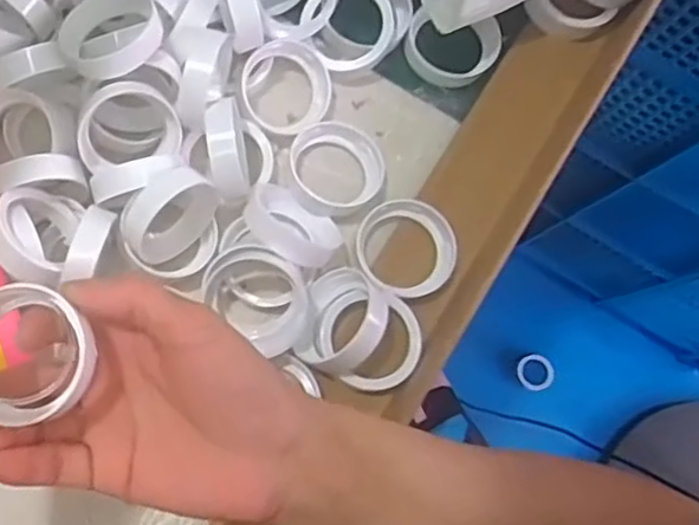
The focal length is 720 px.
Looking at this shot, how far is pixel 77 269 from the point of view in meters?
0.334

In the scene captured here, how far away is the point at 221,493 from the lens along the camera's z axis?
283mm

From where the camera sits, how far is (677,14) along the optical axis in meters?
0.648

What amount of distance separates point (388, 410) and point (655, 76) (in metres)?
0.483

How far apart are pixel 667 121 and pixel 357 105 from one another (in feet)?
1.457

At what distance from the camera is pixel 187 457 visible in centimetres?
28.3

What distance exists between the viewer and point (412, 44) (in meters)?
0.445

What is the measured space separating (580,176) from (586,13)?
0.487 m

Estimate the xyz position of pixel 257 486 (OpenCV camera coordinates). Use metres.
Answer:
(-0.038, 0.088, 0.283)

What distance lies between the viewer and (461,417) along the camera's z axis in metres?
0.516

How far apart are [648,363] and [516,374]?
190 mm

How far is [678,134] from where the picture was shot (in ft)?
2.547

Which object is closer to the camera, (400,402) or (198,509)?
(198,509)

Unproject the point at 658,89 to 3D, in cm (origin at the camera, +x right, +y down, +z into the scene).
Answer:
(27.4, -16.1, 73.4)

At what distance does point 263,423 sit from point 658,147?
65.3 centimetres

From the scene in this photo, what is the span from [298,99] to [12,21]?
0.562 ft

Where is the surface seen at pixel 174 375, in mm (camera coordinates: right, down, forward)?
(-69, 44, 275)

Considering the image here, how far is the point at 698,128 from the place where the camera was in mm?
752

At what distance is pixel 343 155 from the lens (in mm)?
429
